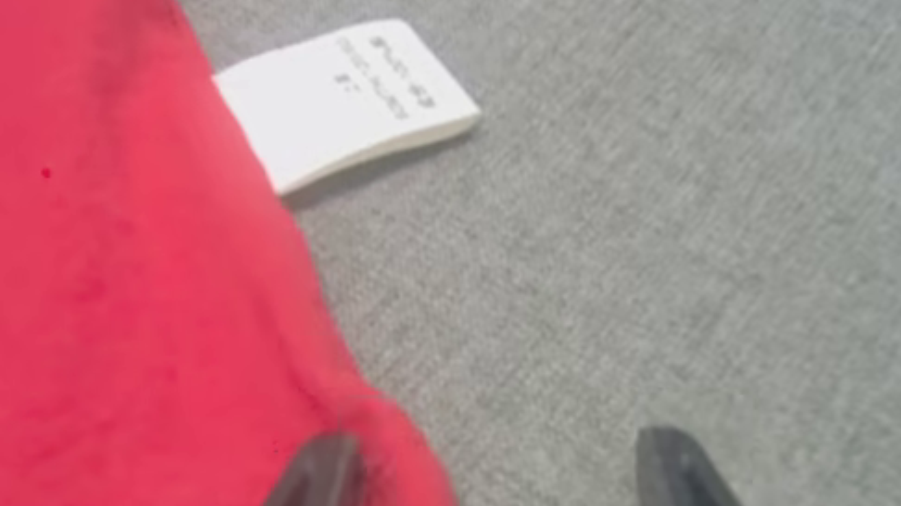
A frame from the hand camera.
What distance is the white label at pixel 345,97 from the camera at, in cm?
13.2 cm
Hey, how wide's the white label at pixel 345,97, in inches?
1.2 in
